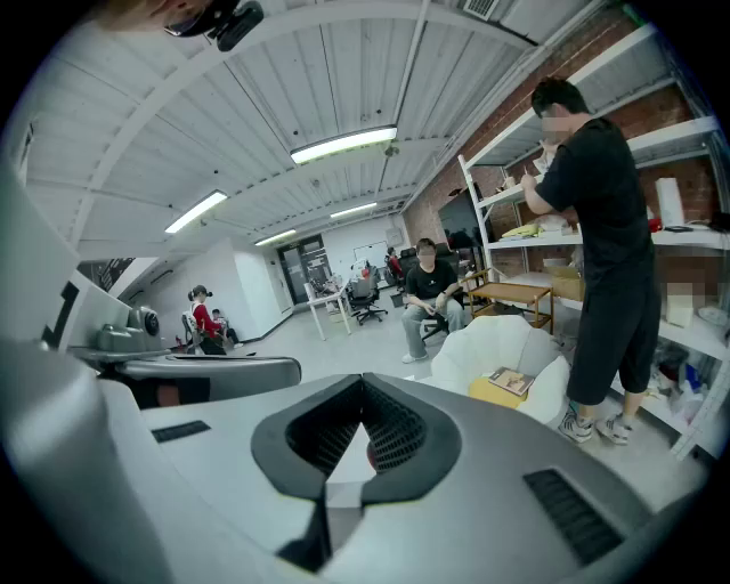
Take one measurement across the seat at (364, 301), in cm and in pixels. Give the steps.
True size ≈ 55.3 cm
Edges: (352, 306), (379, 297)
Apparent size = √((379 − 352)² + (306 − 297)²) = 28 px
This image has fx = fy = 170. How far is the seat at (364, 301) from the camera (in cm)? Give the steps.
Depth = focal length × true size / apparent size = 170 × 55.3 / 28 = 335.8 cm
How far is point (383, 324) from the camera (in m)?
3.018
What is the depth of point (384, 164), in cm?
292.3
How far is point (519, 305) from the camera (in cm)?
122.8
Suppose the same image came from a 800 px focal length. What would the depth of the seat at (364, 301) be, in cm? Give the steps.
Depth = focal length × true size / apparent size = 800 × 55.3 / 28 = 1580.0 cm
